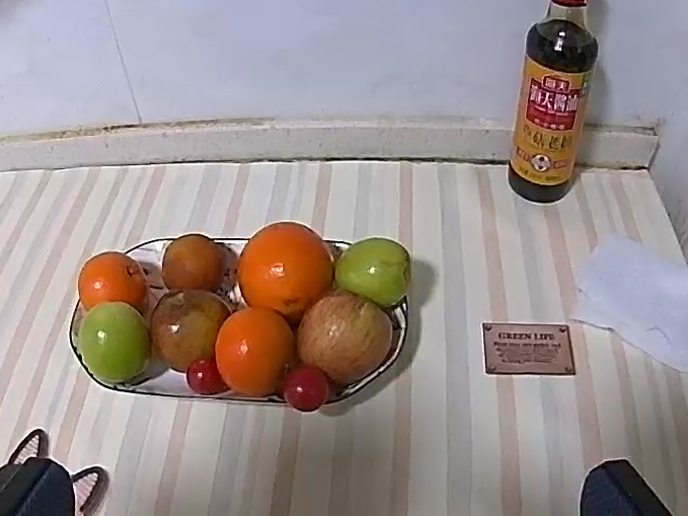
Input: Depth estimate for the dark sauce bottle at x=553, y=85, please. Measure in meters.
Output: The distance from the camera to the dark sauce bottle at x=553, y=85 is 0.481m.
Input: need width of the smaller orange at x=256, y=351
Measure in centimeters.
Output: A gripper closing on the smaller orange at x=256, y=351 needs an opening of about 5.6cm.
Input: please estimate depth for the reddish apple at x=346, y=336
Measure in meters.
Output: The reddish apple at x=346, y=336 sits 0.424m from the camera.
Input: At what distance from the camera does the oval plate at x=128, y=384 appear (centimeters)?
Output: In camera coordinates, the oval plate at x=128, y=384 has a depth of 45.4cm.
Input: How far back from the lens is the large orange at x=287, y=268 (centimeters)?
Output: Measured from the camera, the large orange at x=287, y=268 is 45.3cm away.
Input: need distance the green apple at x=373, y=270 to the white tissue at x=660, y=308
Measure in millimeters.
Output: The white tissue at x=660, y=308 lies at a distance from the green apple at x=373, y=270 of about 240mm.
